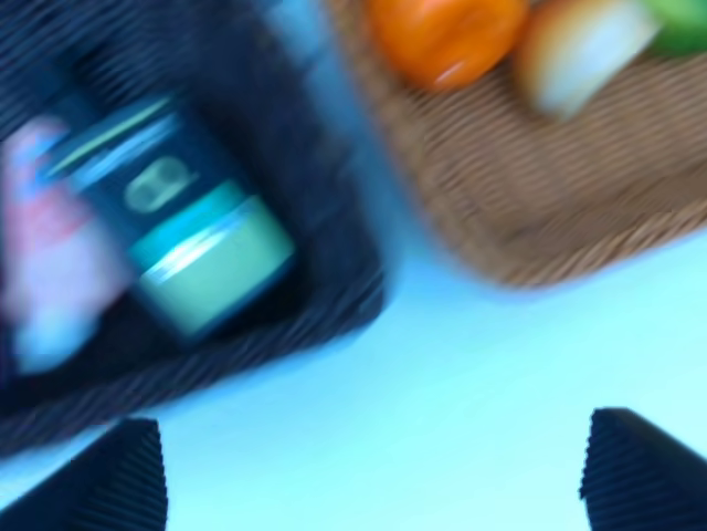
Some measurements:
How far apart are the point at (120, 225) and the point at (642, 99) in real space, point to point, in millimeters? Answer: 274 millimeters
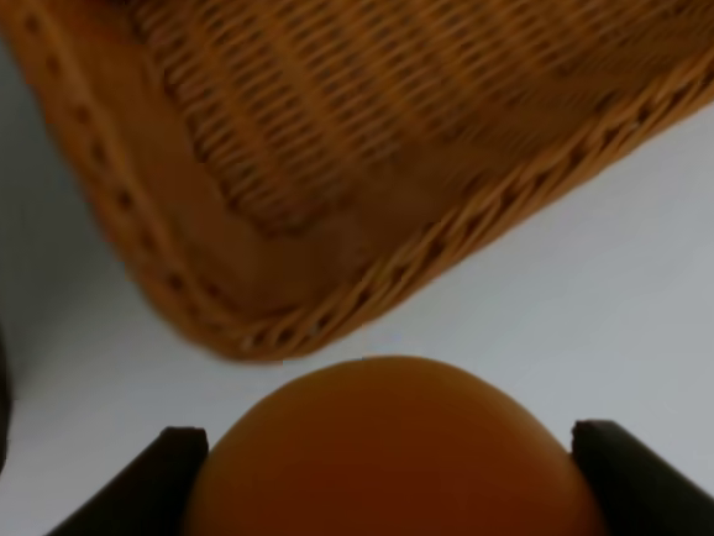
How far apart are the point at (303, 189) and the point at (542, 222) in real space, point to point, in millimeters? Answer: 90 millimeters
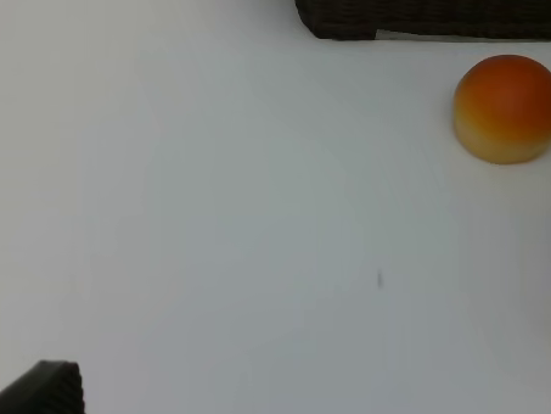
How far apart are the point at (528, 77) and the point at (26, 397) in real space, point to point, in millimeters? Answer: 394 millimeters
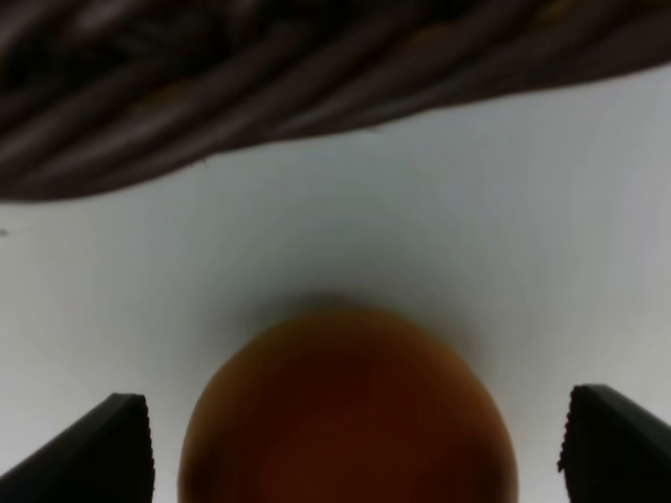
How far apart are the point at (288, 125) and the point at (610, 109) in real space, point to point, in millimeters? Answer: 67 millimeters
